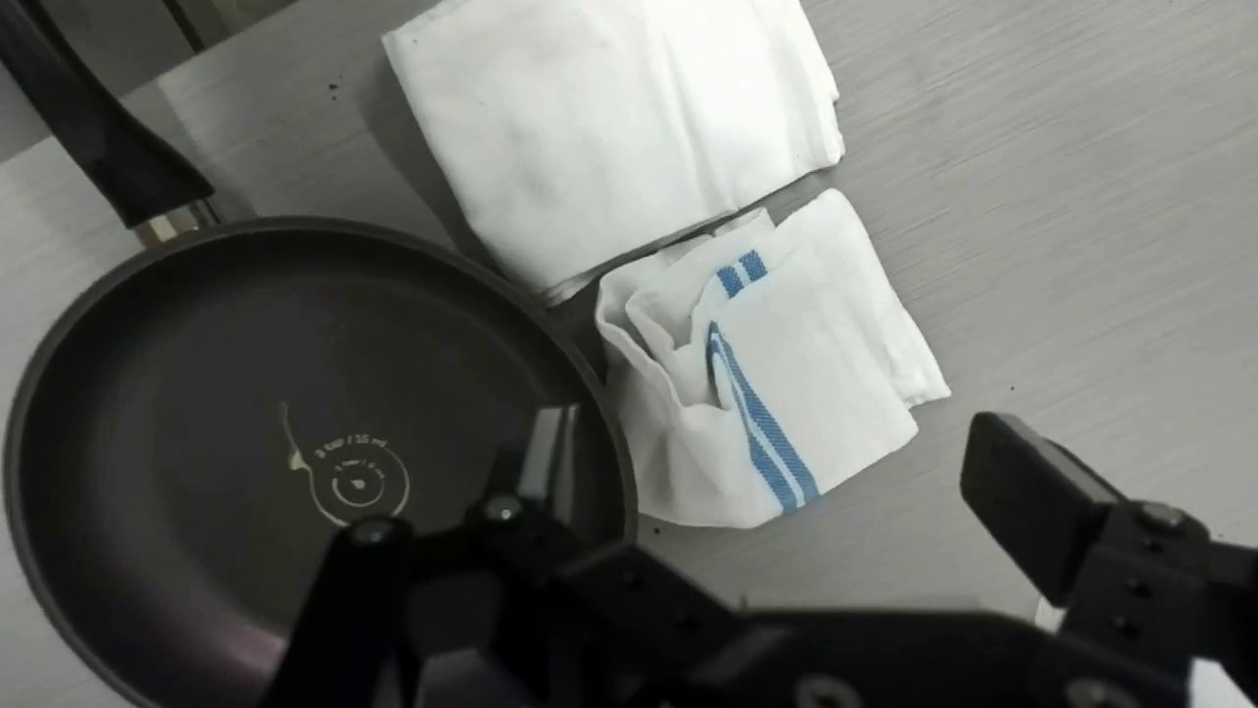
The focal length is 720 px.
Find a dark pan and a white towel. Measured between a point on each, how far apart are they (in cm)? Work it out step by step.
Dark pan: pixel (281, 386), depth: about 40.3 cm
White towel: pixel (774, 367), depth: about 38.9 cm
Offset in the image plane: about 27.3 cm
Depth offset = 40.3 - 38.9 = 1.4 cm
Straight-line distance = sqrt(offset in the image plane^2 + depth offset^2) = sqrt(27.3^2 + 1.4^2) = 27.3 cm
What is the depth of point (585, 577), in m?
0.09
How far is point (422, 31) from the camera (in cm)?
32.5
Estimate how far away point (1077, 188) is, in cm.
39.1
